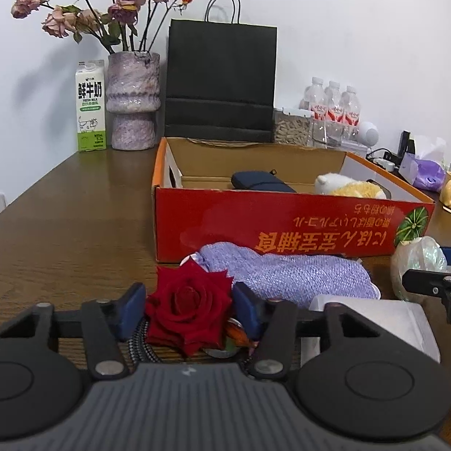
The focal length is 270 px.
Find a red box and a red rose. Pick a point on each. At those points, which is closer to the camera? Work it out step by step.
Red box: at (283, 228), depth ≈ 22.6 cm
Red rose: at (188, 305), depth ≈ 14.6 cm
Depths: 14.6 < 22.6
Closer to the camera: red rose
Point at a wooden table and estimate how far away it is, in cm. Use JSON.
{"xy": [54, 232], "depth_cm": 28.4}
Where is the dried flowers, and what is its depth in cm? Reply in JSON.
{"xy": [116, 10], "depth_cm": 40.1}
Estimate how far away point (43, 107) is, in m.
0.67
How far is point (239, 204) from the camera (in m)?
0.21
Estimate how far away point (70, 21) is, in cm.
40.3
